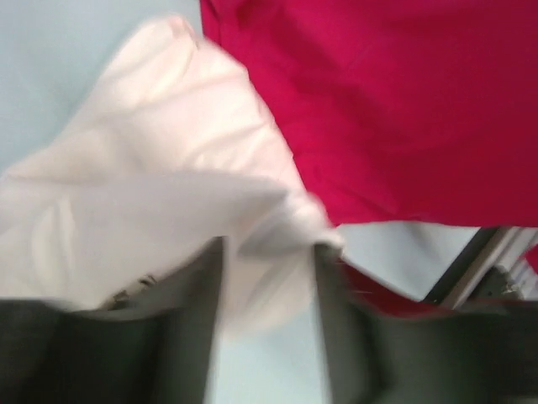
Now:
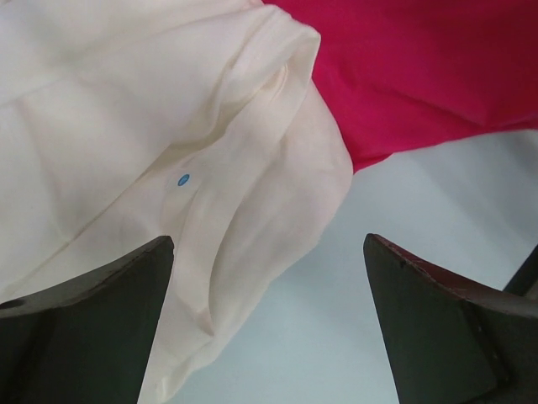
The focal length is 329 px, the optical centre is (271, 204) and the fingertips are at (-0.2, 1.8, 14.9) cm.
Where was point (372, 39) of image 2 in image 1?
[333, 154]
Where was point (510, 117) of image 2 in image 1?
[410, 212]
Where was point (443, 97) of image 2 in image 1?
[372, 194]
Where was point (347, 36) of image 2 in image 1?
[318, 150]
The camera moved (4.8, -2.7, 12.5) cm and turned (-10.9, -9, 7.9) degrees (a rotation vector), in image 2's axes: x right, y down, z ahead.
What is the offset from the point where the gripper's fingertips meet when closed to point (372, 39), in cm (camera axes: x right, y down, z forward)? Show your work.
Same point in image 1: (333, 154)
Lens distortion: small
Without the rotation = (333, 154) rotated by (10.9, 9, -7.9) degrees = (381, 71)
Parallax in y = 71 − 39 = 32 px
Pixels from centre = 71 − 204 = -133 px
Depth = (focal length × move down − pixels from centre × move ahead) ÷ parallax = (329 × (-2.7) − (-133) × 12.5) ÷ 32 = (-888.3 − (-1662.5)) ÷ 32 = 774.2 ÷ 32 = 24.2 cm
Right of the camera ≈ 7.5 cm
Down from the camera ≈ -12.3 cm
From the fingertips = (right, down, depth) − fingertips = (7.5, -12.3, 24.2) − (-0.2, 1.8, 14.9) = (7.7, -14.1, 9.3) cm
Between the fingers? no
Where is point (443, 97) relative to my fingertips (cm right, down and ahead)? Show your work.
Same point in image 1: (372, 194)
Lens distortion: small, but the parallax is too slight for a reliable depth
Depth ≈ 25.2 cm
Right of the camera ≈ 13.3 cm
Down from the camera ≈ -8.3 cm
From the fingertips = (right, down, depth) − fingertips = (13.3, -8.3, 25.2) − (-0.2, 1.8, 14.9) = (13.5, -10.1, 10.3) cm
Between the fingers? no
